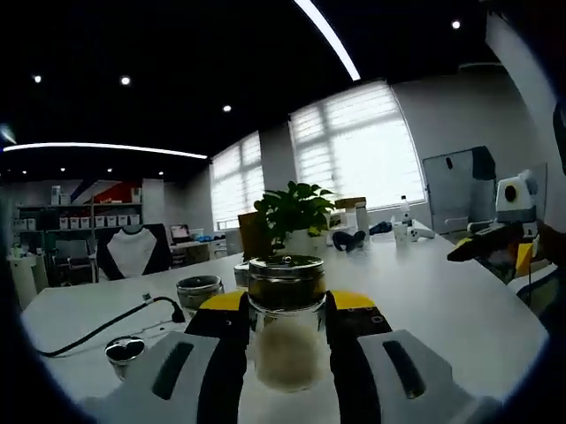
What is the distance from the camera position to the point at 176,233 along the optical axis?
2.687m

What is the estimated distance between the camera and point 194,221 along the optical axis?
4510 mm

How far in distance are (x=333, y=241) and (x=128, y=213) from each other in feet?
15.667

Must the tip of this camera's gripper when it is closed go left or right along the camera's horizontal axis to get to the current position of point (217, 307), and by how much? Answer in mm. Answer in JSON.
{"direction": "left", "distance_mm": 34}

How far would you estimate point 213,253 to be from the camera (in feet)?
8.487

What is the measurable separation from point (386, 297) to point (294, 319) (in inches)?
11.99

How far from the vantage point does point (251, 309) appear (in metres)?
0.093

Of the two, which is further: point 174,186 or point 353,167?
point 174,186

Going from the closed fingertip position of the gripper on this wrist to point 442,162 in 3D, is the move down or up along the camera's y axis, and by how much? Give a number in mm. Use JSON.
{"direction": "up", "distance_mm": 538}

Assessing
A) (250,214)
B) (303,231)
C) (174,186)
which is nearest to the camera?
(303,231)

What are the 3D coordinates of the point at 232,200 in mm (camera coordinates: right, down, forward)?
(-1156, -183, 3663)

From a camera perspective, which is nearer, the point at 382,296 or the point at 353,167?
the point at 382,296

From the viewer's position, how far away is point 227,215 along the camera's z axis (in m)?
3.755

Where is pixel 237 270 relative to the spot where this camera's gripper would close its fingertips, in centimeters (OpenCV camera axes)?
(-6.5, 2.9, 10.4)

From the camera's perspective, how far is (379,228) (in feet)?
3.662

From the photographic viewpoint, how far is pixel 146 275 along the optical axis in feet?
2.179

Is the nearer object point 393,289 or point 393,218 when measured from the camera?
point 393,289

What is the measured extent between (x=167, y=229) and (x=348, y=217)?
436.4cm

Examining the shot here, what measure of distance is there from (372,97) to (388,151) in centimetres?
83.1

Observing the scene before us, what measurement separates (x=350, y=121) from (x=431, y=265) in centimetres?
238.6

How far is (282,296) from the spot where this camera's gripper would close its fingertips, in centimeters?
4.0

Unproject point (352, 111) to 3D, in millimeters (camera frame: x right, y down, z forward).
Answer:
(886, -1374, 2235)

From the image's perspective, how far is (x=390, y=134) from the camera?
1.975 meters

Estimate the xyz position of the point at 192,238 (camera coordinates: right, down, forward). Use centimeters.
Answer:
(-175.9, 52.8, 303.6)

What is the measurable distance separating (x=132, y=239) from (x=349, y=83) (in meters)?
3.050

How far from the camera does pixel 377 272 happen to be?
44.9 cm

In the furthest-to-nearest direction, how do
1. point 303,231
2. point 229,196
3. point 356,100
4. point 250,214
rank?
point 229,196, point 356,100, point 250,214, point 303,231
